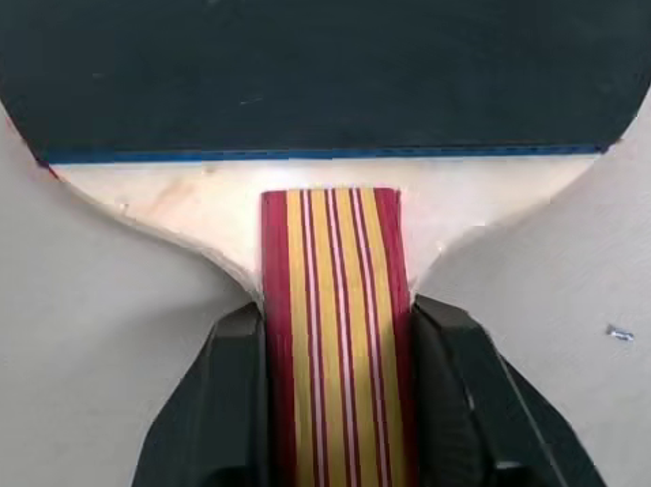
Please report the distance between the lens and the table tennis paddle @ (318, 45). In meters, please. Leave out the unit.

0.11

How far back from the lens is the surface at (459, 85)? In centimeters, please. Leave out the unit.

11

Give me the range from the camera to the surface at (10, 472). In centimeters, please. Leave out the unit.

9

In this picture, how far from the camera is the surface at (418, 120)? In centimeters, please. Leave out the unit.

11

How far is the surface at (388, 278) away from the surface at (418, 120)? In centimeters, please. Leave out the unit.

4

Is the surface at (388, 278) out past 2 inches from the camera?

Yes

